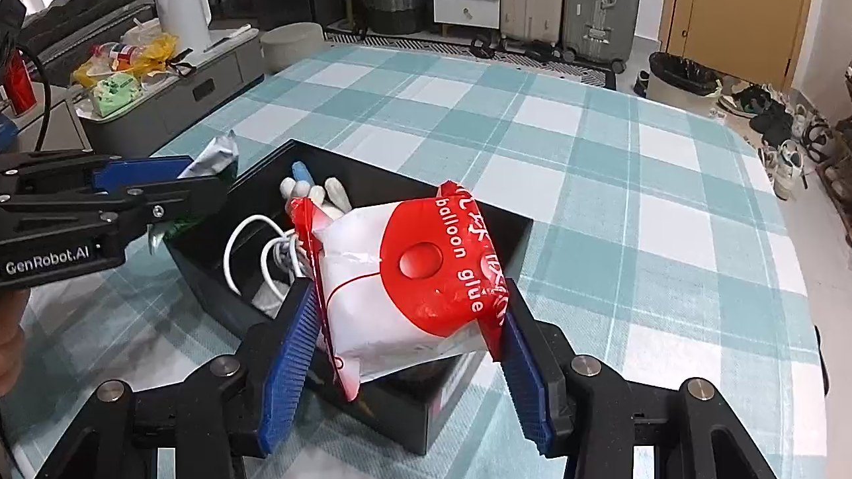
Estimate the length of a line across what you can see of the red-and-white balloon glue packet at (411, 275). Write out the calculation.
Actual size ≈ 5.0 cm
Edge pixels: (319, 300), (496, 253)
Size in pixels = √((496 − 319)² + (300 − 253)²) = 183 px
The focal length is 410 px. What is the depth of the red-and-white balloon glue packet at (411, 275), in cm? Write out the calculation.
Depth = focal length × actual size ÷ size in pixels = 410 × 5.0 ÷ 183 = 11.2 cm
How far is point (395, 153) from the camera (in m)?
0.396
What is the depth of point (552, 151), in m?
0.390
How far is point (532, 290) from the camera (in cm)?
26.0
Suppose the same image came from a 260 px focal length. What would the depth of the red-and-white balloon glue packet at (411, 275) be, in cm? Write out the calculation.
Depth = focal length × actual size ÷ size in pixels = 260 × 5.0 ÷ 183 = 7.1 cm
